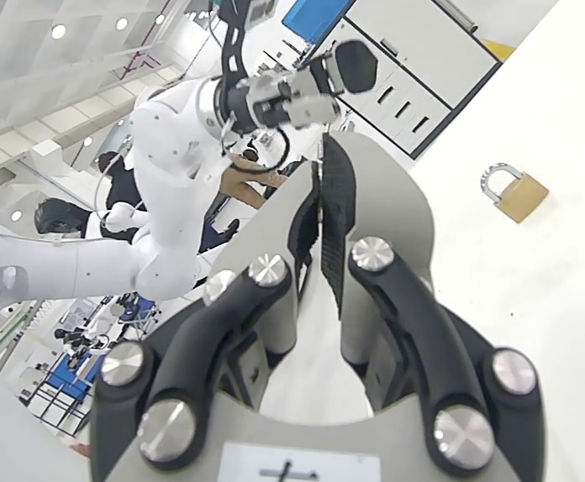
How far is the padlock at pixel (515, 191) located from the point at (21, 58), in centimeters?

Roughly 547.3 cm.

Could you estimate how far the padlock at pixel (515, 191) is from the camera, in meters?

Roughly 0.378 m.

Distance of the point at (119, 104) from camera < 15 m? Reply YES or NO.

YES.

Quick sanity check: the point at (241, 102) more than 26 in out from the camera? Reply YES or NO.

NO.

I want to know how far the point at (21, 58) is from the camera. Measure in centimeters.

Roughly 421.0 cm.

